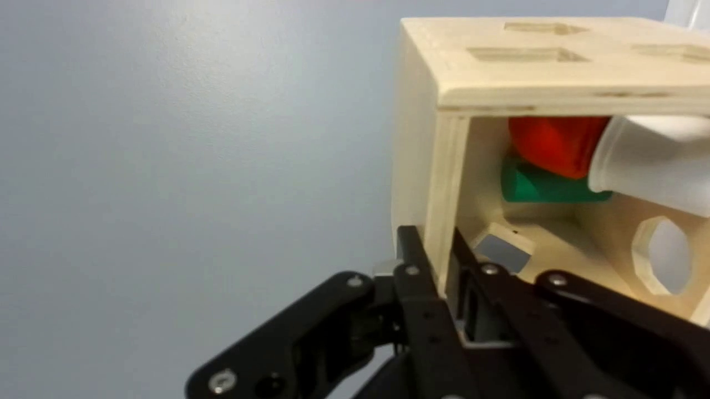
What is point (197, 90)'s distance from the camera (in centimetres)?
40.3

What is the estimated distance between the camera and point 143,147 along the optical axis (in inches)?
15.94

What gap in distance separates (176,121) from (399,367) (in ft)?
1.264

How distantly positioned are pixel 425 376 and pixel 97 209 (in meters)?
0.437

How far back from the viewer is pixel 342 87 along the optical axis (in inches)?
16.42

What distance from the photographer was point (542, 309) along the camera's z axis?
0.328ft

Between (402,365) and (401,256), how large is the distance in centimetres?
6.2

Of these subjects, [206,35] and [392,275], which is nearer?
[392,275]

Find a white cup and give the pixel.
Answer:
(654, 160)

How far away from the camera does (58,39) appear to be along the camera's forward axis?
0.399m

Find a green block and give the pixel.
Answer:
(536, 188)

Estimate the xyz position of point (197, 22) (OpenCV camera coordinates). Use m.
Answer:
(-0.159, -0.177, 0.403)

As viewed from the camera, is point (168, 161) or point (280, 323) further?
point (168, 161)

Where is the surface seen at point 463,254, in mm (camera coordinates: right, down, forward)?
(37, 18, 141)

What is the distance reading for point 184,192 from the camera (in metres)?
0.421

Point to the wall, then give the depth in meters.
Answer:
[222, 165], 0.420 meters

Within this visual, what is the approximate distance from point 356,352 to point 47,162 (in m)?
0.424

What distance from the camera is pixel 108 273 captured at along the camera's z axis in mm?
434

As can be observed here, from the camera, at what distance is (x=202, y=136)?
0.410 metres

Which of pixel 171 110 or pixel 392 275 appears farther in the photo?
pixel 171 110
